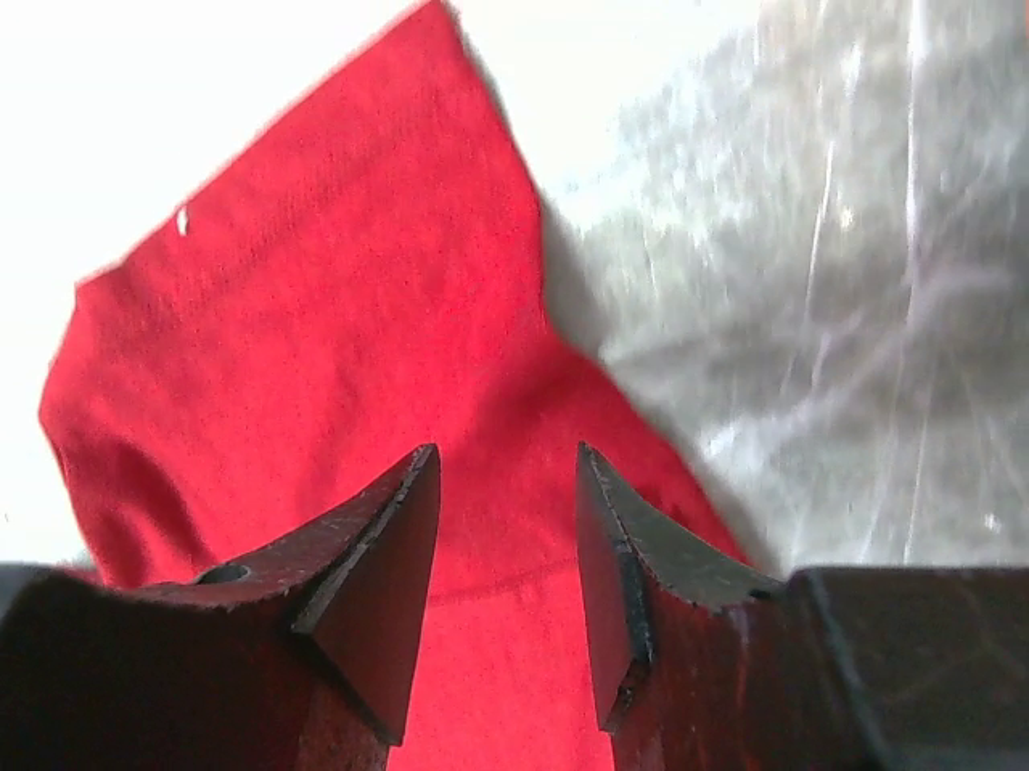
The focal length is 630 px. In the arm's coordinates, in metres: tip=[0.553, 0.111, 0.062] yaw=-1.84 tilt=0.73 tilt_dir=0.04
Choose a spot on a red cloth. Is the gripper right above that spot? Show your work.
Red cloth: at (341, 314)
Spot straight below the gripper: (547, 420)
Gap right in the picture: about -0.066 m
Gap up in the picture: about 0.031 m
Picture right, in the arm's axes = (cos(yaw), sin(yaw)) = (cos(-1.84), sin(-1.84)) = (-0.266, -0.964)
Picture up, in the arm's axes = (-sin(yaw), cos(yaw)) = (0.964, -0.266)
Move = gap right * picture right + gap up * picture up = -0.066 * (-0.266, -0.964) + 0.031 * (0.964, -0.266) = (0.047, 0.055) m
Target = tip + move = (0.553, 0.111) + (0.047, 0.055) = (0.600, 0.166) m
Distance to move = sqrt(0.047^2 + 0.055^2) = 0.072 m
Lined up (within 0.02 m)? 0.072 >= 0.02, so no
